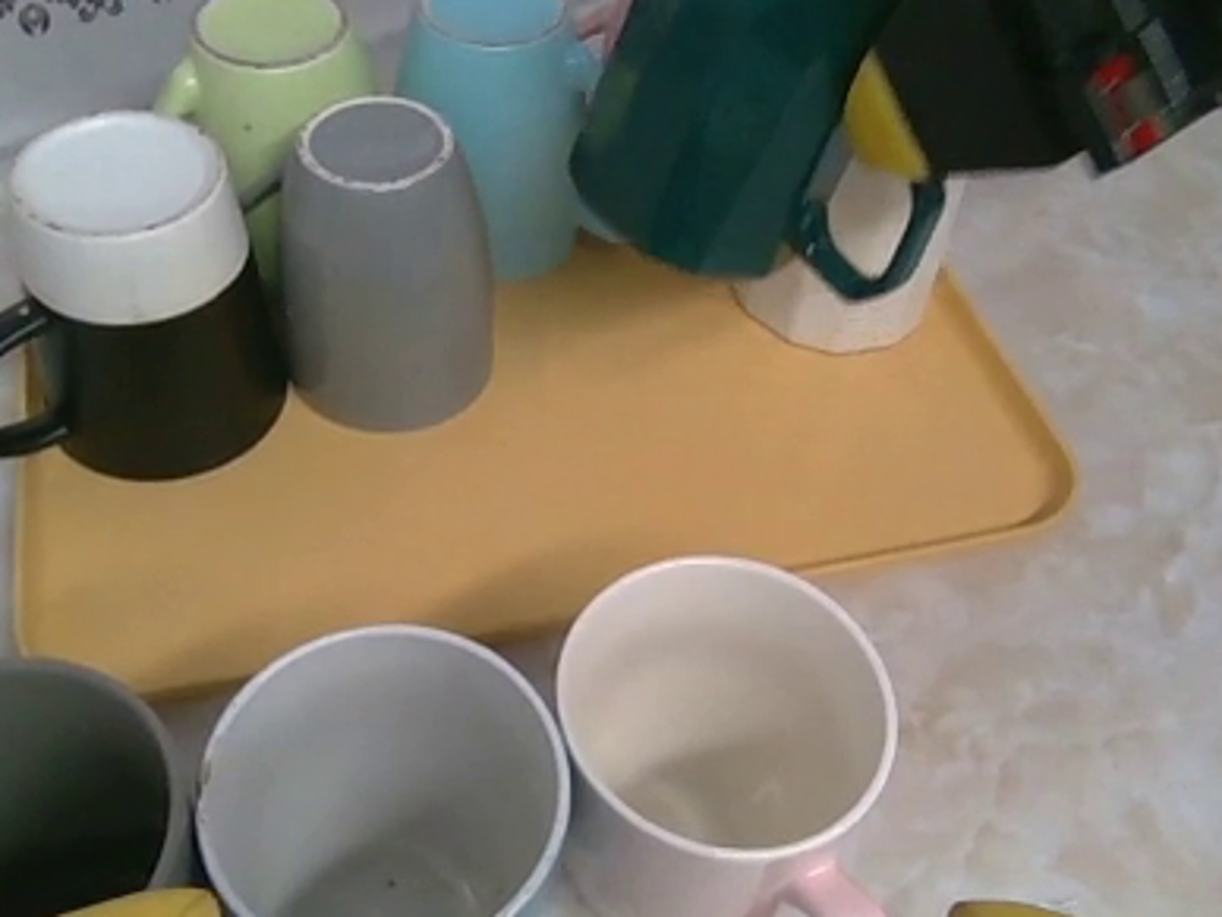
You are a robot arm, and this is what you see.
Imagine someone sliding the light green mug near <275, 70> over to the flat mustard-yellow tray near <628, 452>. Right or left, in the image? Answer in JSON.
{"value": "right"}
Which way along the image's horizontal axis does the light blue mug near <502, 102> need to go to meet the dark green glazed mug near <738, 39>? Reply with left or right. Answer in JSON.
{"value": "right"}
Down or up: in the picture, where is the flat mustard-yellow tray near <628, 452> compared with the plain grey mug near <388, 259>? Answer in JSON.
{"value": "down"}
